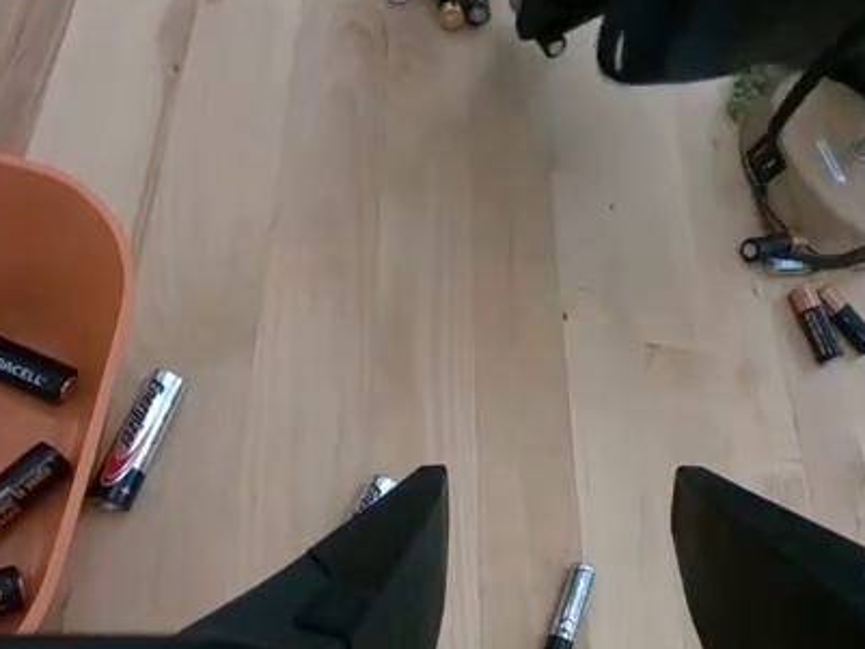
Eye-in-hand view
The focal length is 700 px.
How far ahead, along the approach direction, is the silvery battery from the gripper fingers? In meters, please. Digits only.
=> 0.126
